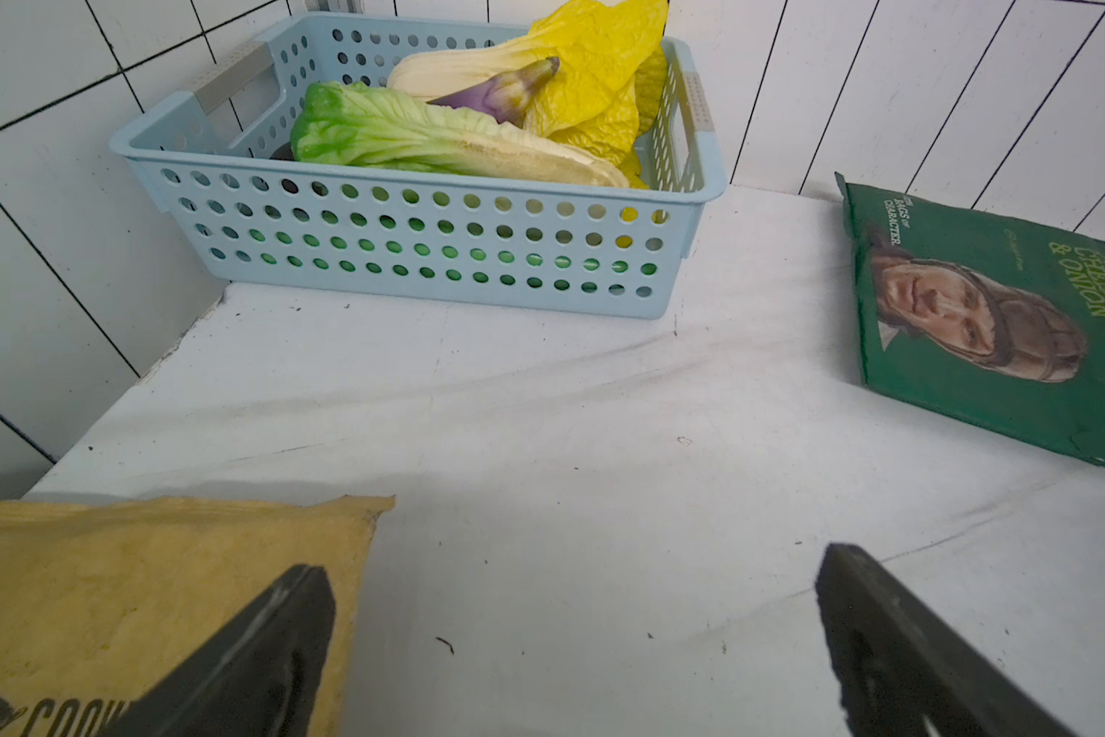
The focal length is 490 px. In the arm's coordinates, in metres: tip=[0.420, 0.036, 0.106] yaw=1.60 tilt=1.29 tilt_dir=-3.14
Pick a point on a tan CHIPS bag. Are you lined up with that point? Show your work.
Tan CHIPS bag: pixel (51, 590)
Where the gripper would land, going straight down: (522, 689)
Gap right in the picture ~ -0.161 m
Gap up in the picture ~ 0.025 m
Picture right, in the arm's axes = (cos(yaw), sin(yaw)) = (cos(1.60), sin(1.60)) = (-0.029, 1.000)
Picture up, in the arm's axes = (-sin(yaw), cos(yaw)) = (-1.000, -0.029)
Move = gap right * picture right + gap up * picture up = -0.161 * (-0.029, 1.000) + 0.025 * (-1.000, -0.029) = (-0.020, -0.162) m
Goal = tip + move = (0.420, 0.036) + (-0.020, -0.162) = (0.400, -0.126) m
Distance to move = sqrt((-0.020)**2 + (-0.162)**2) = 0.163 m
Lined up (within 0.02 m)? 0.163 >= 0.02, so no
